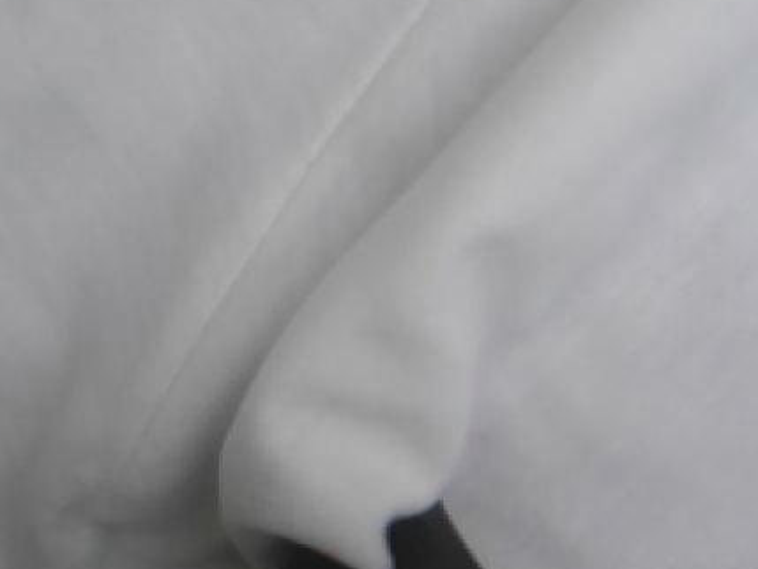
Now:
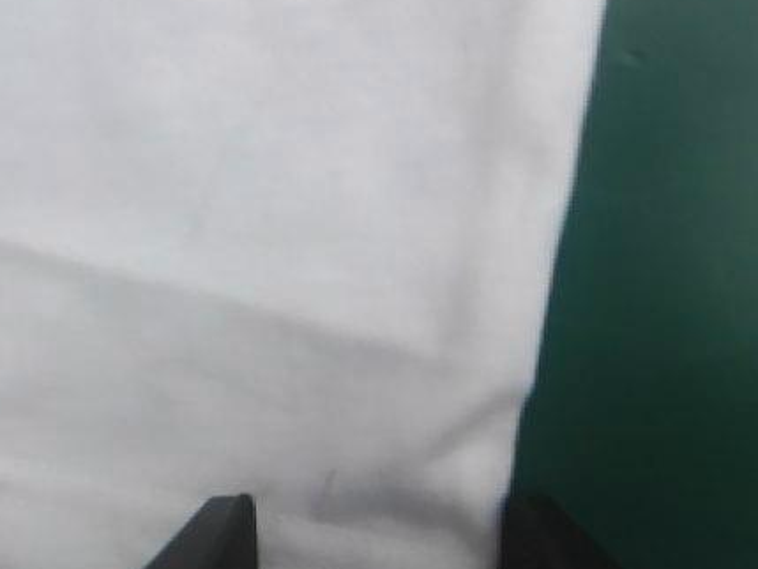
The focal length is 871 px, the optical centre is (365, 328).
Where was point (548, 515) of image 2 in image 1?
on the gripper
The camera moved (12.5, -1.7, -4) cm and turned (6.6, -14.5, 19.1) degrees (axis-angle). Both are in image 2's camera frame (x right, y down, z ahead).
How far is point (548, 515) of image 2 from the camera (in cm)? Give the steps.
Same point in image 1: it moves with the camera, so can't triangulate
Depth by eye: about 10.9 cm
